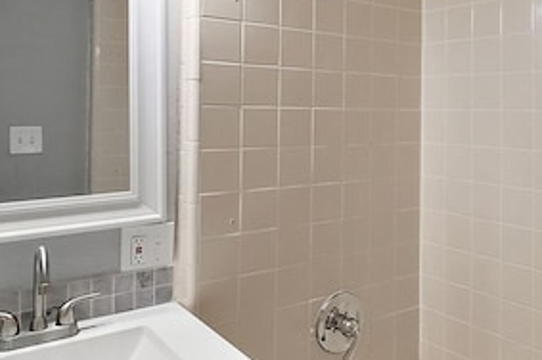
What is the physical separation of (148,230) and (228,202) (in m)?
0.22

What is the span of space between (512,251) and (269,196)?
0.77 meters

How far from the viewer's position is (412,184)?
203 cm

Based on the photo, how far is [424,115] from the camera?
201 centimetres

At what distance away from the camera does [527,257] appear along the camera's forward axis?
5.51ft

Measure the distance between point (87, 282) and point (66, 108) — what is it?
434 millimetres

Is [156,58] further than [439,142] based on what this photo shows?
No

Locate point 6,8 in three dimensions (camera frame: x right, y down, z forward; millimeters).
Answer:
(-599, -407, 1447)

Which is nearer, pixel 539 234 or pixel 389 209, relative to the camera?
pixel 539 234

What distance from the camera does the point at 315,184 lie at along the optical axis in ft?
5.91

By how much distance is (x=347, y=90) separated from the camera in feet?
6.02

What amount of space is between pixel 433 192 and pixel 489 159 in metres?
0.28

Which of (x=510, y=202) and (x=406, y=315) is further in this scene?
(x=406, y=315)

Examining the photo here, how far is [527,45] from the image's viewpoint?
1599mm

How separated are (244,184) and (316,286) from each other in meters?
0.42

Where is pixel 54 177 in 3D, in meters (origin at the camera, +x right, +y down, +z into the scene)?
(-0.51, -0.02, 1.54)

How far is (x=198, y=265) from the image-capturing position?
5.38 feet

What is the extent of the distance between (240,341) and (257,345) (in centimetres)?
6

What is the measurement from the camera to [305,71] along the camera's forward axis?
1.75m

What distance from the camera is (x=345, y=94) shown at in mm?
1832

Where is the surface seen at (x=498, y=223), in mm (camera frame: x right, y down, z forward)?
(731, 142, 1764)
